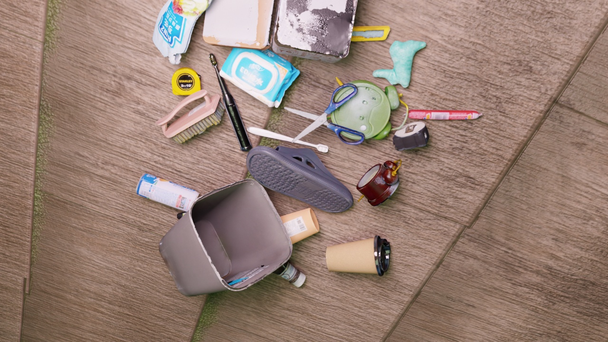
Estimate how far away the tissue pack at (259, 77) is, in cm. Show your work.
Edges: (229, 53), (287, 89)
Real span across the view: about 13.2 cm
Span in pixels = sqrt((287 - 229)^2 + (89 - 53)^2) = 68 px
Focal length: about 440 px
Distance = focal length * real span / span in pixels = 440 * 13.2 / 68 = 85.4 cm
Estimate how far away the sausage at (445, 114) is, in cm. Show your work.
Edges: (408, 114), (481, 115)
Real span across the view: about 14.9 cm
Span in pixels = sqrt((481 - 408)^2 + (115 - 114)^2) = 73 px
Distance = focal length * real span / span in pixels = 440 * 14.9 / 73 = 89.8 cm
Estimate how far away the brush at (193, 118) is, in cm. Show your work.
Edges: (162, 131), (220, 98)
Real span across the view: about 13.8 cm
Span in pixels = sqrt((220 - 162)^2 + (131 - 98)^2) = 67 px
Distance = focal length * real span / span in pixels = 440 * 13.8 / 67 = 90.6 cm
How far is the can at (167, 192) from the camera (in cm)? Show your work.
Edges: (138, 181), (194, 202)
Real span across the view: about 13.6 cm
Span in pixels = sqrt((194 - 138)^2 + (202 - 181)^2) = 60 px
Distance = focal length * real span / span in pixels = 440 * 13.6 / 60 = 99.7 cm
